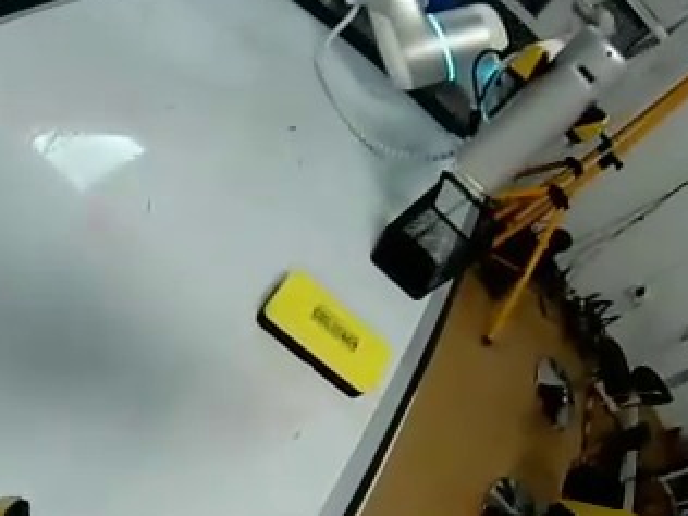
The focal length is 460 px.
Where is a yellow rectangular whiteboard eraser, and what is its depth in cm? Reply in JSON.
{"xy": [301, 312], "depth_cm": 35.7}
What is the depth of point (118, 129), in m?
0.376
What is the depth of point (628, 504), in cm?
167.1
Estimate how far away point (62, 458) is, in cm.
24.7
